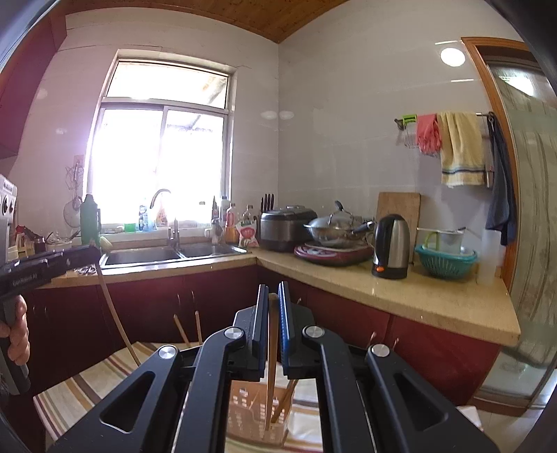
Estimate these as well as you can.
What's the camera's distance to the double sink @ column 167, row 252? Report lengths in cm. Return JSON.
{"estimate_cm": 114}
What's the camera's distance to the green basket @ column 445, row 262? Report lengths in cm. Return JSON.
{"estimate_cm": 58}
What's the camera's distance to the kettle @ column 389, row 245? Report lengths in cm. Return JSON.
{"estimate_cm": 67}
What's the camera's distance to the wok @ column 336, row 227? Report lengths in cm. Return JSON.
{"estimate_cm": 92}
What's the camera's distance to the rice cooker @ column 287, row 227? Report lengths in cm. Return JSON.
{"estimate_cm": 113}
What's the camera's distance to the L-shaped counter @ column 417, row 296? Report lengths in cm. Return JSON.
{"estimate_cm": 51}
